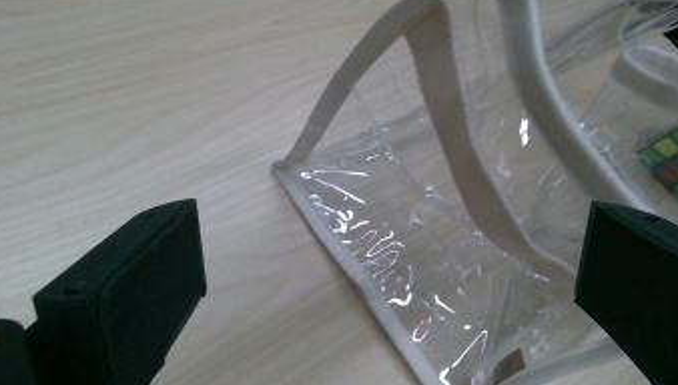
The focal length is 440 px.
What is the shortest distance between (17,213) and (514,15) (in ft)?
0.862

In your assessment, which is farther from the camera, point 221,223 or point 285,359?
point 221,223

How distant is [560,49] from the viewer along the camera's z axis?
42.9 cm

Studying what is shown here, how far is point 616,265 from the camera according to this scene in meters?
0.082

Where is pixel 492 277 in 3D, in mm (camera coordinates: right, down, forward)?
(103, 57, 289)

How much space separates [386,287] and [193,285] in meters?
0.189

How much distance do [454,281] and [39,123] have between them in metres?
0.277

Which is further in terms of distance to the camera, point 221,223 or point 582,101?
point 582,101

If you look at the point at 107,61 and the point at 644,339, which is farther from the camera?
the point at 107,61

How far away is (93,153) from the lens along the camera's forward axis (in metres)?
0.268

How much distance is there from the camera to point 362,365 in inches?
9.56

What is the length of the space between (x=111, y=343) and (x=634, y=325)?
89 millimetres

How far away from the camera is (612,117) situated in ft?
1.305

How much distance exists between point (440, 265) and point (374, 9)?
242 mm

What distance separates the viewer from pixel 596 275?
8.7cm

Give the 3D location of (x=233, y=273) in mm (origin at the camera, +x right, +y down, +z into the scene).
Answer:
(-60, 47, 251)

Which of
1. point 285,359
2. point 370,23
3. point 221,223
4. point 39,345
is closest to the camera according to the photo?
point 39,345

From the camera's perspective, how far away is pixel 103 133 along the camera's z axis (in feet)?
0.904

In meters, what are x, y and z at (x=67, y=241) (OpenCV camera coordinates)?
(-0.148, 0.027, 0.240)

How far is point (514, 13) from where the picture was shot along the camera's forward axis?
4.65 inches

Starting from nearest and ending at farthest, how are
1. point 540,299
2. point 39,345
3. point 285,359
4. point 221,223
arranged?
point 39,345 < point 285,359 < point 221,223 < point 540,299

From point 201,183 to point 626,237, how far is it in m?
0.239

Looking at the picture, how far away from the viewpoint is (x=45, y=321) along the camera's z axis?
62 millimetres
